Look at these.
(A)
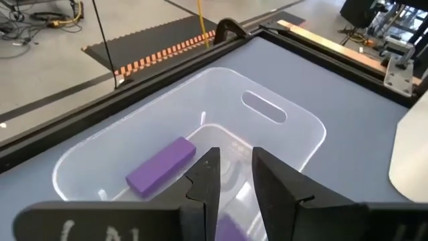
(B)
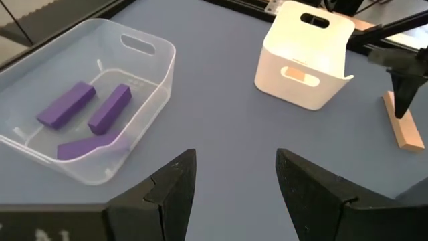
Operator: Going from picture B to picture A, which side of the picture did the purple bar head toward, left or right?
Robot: right
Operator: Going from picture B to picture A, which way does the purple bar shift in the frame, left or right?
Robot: right
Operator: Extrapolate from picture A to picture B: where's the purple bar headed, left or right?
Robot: left
